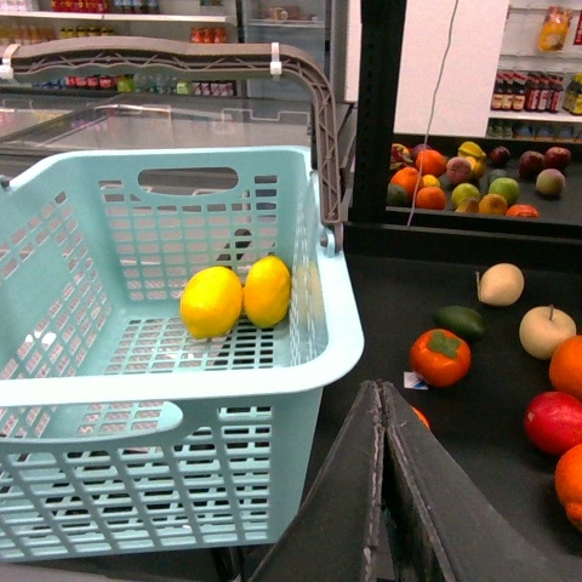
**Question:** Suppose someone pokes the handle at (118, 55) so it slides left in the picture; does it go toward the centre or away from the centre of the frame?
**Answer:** away from the centre

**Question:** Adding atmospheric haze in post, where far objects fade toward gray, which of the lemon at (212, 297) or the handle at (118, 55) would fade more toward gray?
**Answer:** the lemon

